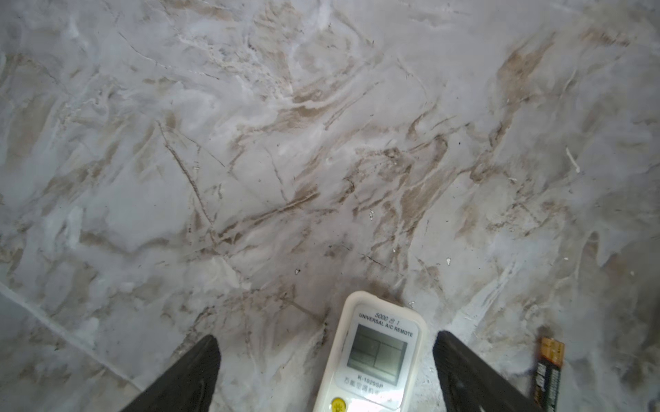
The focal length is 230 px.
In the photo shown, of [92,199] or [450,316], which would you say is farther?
[92,199]

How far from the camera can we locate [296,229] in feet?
0.548

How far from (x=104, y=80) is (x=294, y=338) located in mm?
250

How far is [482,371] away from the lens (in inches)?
2.82

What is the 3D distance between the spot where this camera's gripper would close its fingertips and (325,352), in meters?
0.071

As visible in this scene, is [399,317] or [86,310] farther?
[86,310]

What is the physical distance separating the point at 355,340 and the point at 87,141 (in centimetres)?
24.9

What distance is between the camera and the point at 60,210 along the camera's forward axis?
18.0 cm

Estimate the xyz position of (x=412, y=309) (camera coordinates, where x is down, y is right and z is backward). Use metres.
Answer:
(0.053, 0.053, -0.141)

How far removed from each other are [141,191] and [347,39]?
7.71 inches

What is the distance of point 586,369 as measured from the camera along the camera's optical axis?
144 millimetres

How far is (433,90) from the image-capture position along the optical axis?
0.577 ft

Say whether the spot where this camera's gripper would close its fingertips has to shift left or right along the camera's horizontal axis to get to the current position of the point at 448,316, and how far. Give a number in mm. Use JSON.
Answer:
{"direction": "right", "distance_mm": 83}

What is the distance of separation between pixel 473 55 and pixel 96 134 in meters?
0.304

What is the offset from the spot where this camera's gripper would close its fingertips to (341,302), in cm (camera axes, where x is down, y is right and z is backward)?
(0.4, 1.2, -6.5)

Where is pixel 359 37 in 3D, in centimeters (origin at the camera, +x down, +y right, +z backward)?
(-13.5, 2.7, -18.6)

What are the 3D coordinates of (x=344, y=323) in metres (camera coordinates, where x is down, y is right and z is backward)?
(0.060, 0.011, -0.139)

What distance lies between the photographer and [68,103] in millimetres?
193

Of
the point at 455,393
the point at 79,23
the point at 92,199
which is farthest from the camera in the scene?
the point at 79,23

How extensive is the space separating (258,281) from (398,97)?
0.165 meters

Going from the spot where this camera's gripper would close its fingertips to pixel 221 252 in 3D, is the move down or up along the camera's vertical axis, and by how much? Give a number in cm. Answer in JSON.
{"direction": "up", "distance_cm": 2.6}

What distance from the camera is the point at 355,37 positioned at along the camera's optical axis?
18.6cm

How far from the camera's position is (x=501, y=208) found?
161 millimetres

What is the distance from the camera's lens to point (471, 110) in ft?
0.564

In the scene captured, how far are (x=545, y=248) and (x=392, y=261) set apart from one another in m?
0.103

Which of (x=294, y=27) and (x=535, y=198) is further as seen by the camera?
(x=294, y=27)

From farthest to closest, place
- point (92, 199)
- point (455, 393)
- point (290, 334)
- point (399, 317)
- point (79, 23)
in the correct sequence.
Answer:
1. point (79, 23)
2. point (92, 199)
3. point (290, 334)
4. point (399, 317)
5. point (455, 393)
